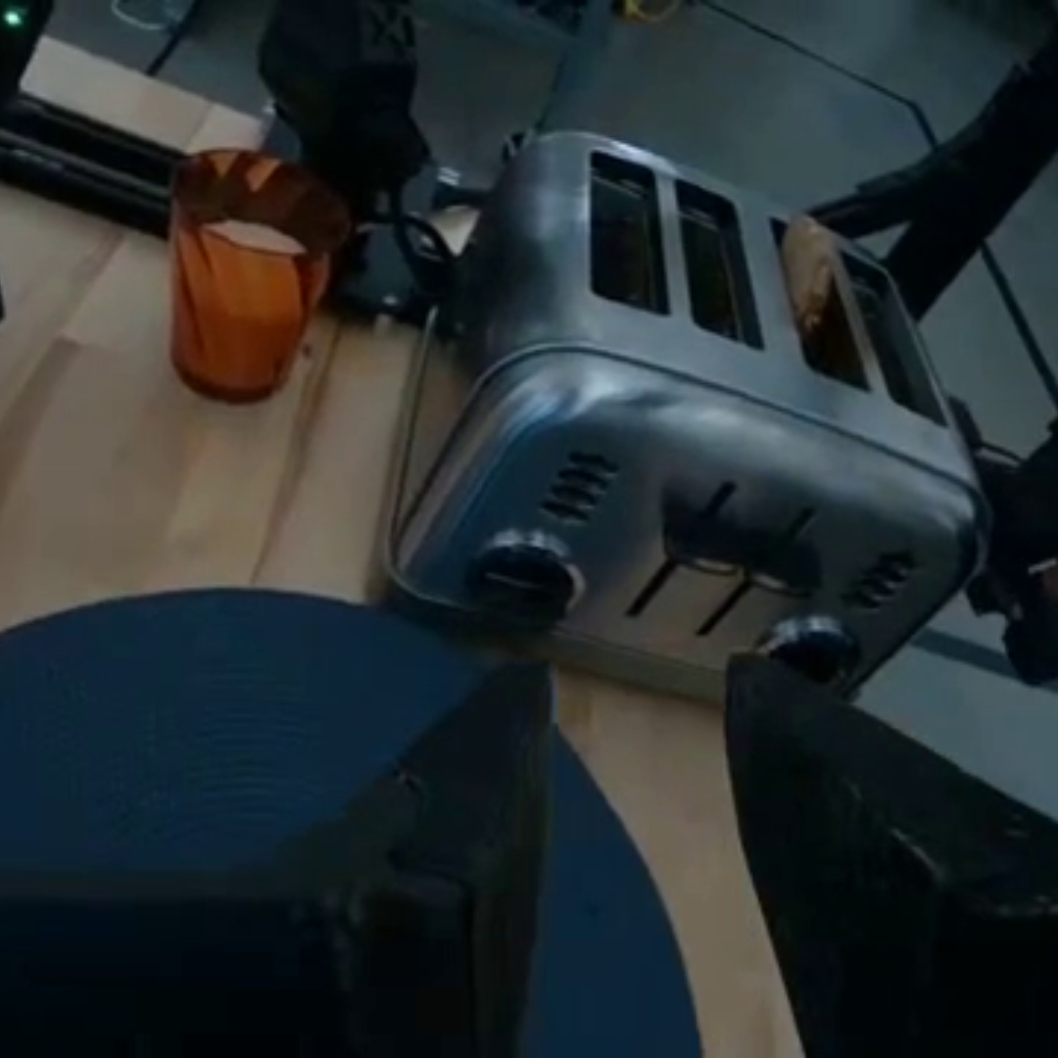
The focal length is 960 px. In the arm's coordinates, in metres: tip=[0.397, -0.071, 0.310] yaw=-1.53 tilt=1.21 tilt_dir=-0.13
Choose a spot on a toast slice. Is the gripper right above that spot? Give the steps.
Toast slice: pixel (815, 280)
Going straight down, the gripper lands: below the picture
Error right in the picture ≈ 0.163 m
Error up in the picture ≈ 0.374 m
Picture right, in the arm's axes = (cos(yaw), sin(yaw)) = (cos(-1.53), sin(-1.53)) = (0.041, -0.999)
Picture up, in the arm's axes = (-sin(yaw), cos(yaw)) = (0.999, 0.041)
Move = error right · picture right + error up · picture up = 0.163 · (0.041, -0.999) + 0.374 · (0.999, 0.041) = (0.380, -0.148) m
Goal = tip + move = (0.397, -0.071) + (0.380, -0.148) = (0.777, -0.219) m
Length of the move = √(0.380² + (-0.148)²) = 0.408 m
Lined up (within 0.02 m)? 0.408 ≥ 0.02, so no
